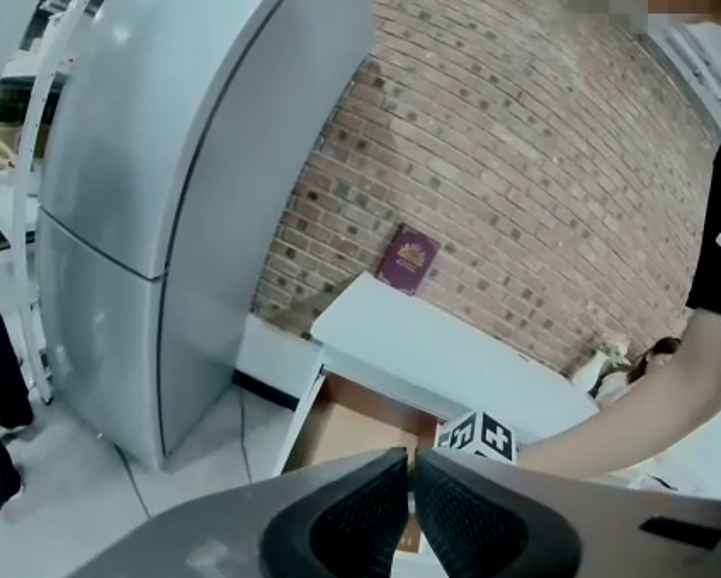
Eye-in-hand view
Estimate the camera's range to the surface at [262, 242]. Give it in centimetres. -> 86.2
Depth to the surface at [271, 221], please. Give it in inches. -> 33.5
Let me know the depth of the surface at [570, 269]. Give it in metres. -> 0.852
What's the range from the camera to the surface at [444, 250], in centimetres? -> 91.9
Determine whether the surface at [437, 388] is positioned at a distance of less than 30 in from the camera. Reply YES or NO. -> YES
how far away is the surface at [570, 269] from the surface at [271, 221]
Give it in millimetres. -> 1156
